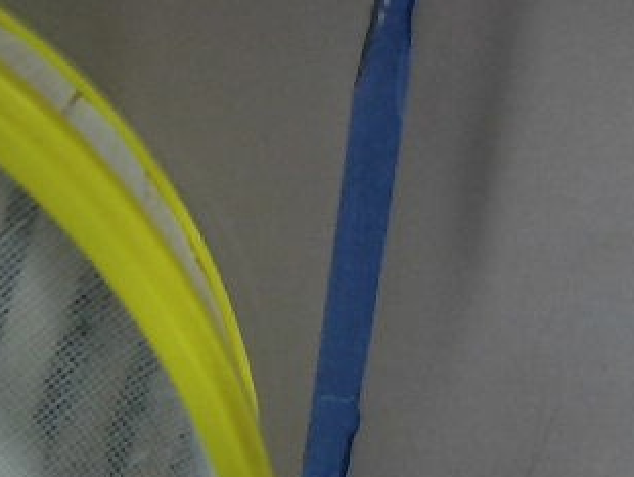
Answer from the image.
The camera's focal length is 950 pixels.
- For this image, determine the depth of point 375,37. Roughly is fine.
- Maybe 7 inches.
- What is the distance between the camera and point 189,142? Roughly is fine.
- Around 7 inches.
- Please verify whether the lens is less than 5 inches from point 326,17. Write 1 for yes and 0 for no.
- 0
- From the camera, how far is point 31,402? Roughly is fine.
- Maybe 6 inches.
- What depth would a depth sensor at the camera report for point 350,134? Roughly is fine.
- About 7 inches.
- please estimate depth for point 334,64
Roughly is fine.
- 7 inches.
- In this picture, how far from the camera is point 516,170? Roughly is fine.
- Around 7 inches.
